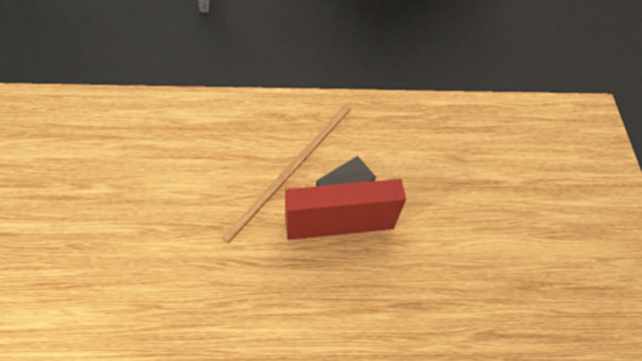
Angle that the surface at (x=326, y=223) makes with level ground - 90°
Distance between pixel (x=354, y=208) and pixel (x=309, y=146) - 0.16 meters
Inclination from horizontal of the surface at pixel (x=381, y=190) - 0°
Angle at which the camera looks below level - 60°
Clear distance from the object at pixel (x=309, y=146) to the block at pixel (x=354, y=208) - 0.04 meters
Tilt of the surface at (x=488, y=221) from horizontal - 0°
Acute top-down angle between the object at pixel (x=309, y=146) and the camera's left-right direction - 53°
